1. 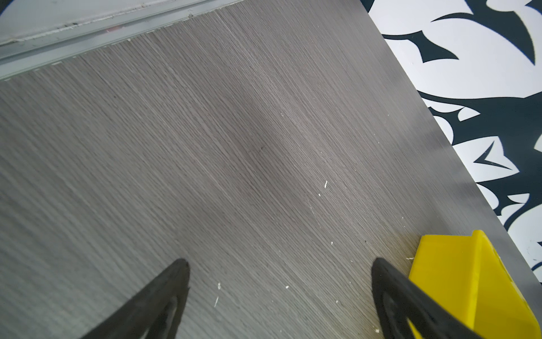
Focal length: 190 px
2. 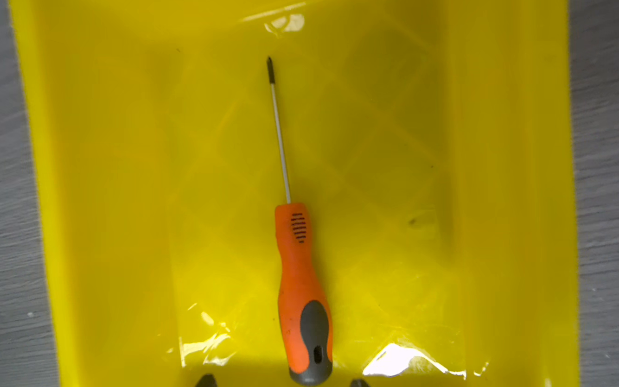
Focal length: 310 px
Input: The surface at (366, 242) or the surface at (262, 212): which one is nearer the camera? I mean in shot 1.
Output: I'd say the surface at (262, 212).
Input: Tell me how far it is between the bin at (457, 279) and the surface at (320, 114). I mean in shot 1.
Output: About 26.4 centimeters.
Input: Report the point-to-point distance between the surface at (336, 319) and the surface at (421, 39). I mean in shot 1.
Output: I'd say 54.7 centimeters.
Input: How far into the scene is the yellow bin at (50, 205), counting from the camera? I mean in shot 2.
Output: 11.0 centimeters.
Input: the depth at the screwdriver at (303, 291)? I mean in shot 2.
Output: The screwdriver at (303, 291) sits about 14.3 centimeters away.
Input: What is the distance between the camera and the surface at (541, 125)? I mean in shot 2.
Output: 8.4 centimeters.
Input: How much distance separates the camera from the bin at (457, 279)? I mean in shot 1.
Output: Somewhere near 23.7 centimeters.
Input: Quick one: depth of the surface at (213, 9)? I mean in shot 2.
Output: Roughly 15.3 centimeters from the viewpoint.
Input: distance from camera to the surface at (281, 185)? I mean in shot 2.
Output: About 16.6 centimeters from the camera.
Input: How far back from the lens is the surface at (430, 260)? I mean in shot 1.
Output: The depth is 27.9 centimeters.
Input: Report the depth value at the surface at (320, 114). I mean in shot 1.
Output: Roughly 28.1 centimeters.
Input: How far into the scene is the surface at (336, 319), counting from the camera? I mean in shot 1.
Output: Somewhere near 21.2 centimeters.
